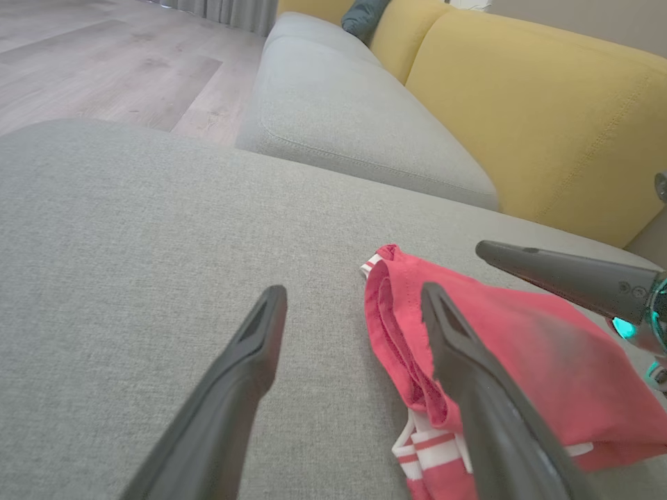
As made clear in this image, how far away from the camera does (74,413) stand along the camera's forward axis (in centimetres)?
16.0

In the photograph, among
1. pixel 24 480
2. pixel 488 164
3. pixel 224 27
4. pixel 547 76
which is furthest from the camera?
pixel 224 27

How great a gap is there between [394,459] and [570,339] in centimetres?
15.1

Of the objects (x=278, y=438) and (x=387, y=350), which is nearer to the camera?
(x=278, y=438)

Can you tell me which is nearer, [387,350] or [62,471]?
[62,471]

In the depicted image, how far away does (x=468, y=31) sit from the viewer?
44.35 inches

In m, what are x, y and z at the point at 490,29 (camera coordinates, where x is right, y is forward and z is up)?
(0.477, 1.016, 0.673)

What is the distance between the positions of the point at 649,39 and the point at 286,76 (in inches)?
37.16

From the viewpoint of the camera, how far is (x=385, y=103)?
0.881 meters

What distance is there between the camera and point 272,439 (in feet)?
0.574

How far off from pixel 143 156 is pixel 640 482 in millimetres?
510

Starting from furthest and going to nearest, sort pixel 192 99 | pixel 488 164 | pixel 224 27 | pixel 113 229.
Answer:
pixel 224 27, pixel 192 99, pixel 488 164, pixel 113 229

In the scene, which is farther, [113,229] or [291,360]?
[113,229]

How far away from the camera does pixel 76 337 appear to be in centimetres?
18.7

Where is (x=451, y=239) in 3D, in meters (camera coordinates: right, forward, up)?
(0.133, 0.379, 0.012)

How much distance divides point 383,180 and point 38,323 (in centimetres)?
56.2

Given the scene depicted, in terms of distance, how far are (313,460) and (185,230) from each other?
192mm

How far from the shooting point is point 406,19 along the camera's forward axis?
5.491ft

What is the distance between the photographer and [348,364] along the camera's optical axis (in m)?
0.218

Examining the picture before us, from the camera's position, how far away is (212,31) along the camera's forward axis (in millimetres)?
2800

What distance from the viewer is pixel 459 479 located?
15.8 cm

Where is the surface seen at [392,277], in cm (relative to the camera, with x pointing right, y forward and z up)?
(3.8, 21.7, -1.8)

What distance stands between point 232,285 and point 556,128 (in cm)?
74.4
